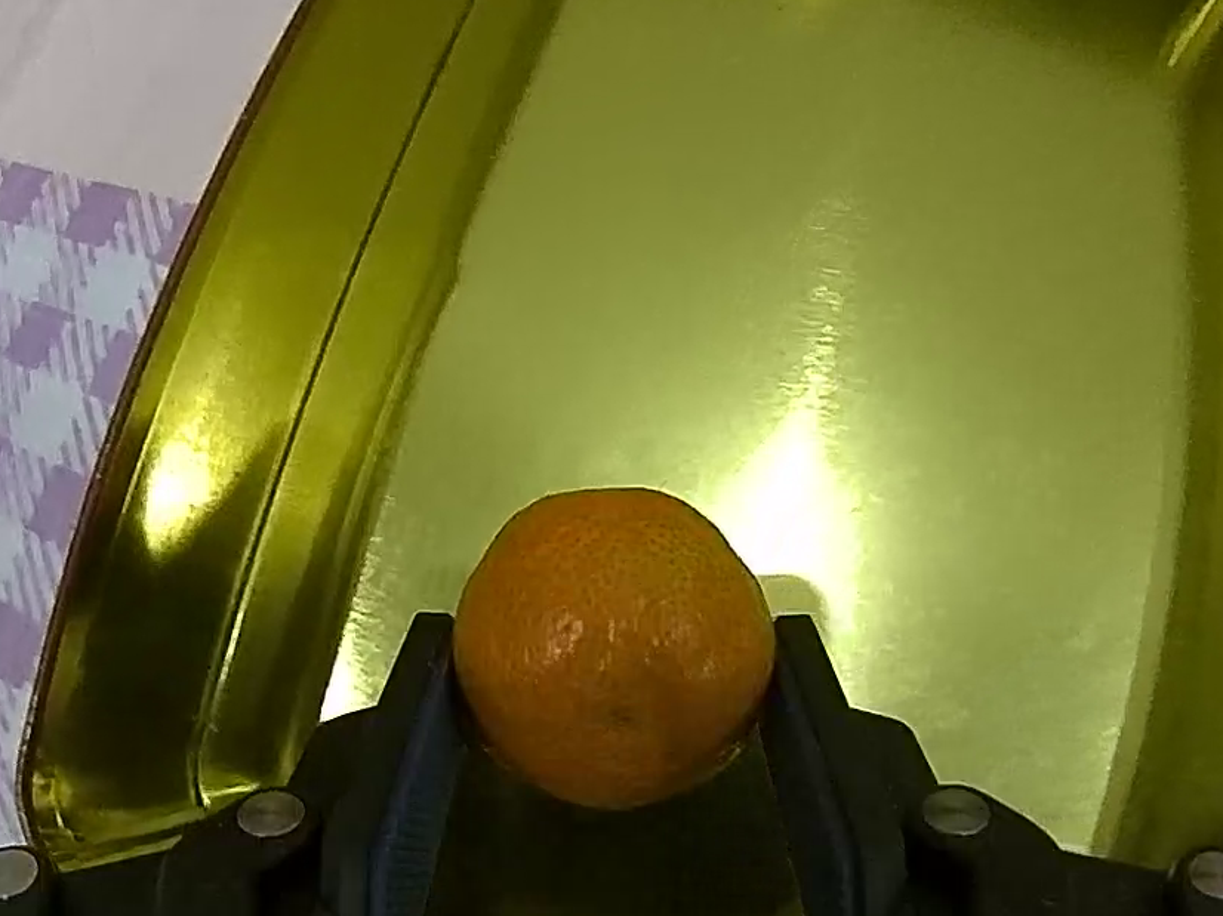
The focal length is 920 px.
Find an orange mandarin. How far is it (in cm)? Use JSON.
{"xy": [615, 642], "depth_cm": 9.7}
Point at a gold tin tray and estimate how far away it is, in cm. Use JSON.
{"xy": [920, 21], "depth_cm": 16.3}
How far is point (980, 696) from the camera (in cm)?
12.7
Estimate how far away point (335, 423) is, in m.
0.138
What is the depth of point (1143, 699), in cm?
12.5
